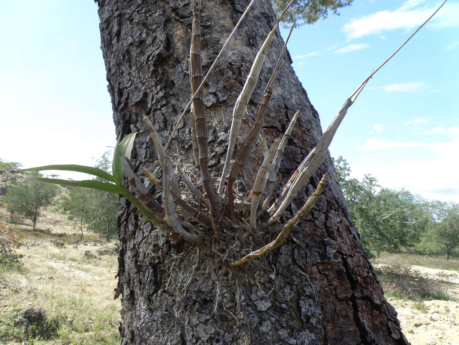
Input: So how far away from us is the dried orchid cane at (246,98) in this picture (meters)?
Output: 0.436 m
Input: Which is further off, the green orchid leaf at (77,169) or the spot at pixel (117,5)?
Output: the spot at pixel (117,5)
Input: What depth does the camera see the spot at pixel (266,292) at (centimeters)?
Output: 45.3 cm
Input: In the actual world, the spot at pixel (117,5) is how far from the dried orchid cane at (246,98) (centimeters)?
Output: 27.6 cm
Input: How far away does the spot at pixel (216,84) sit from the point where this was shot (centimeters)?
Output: 48.5 cm
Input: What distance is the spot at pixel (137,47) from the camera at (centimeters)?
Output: 50.3 cm
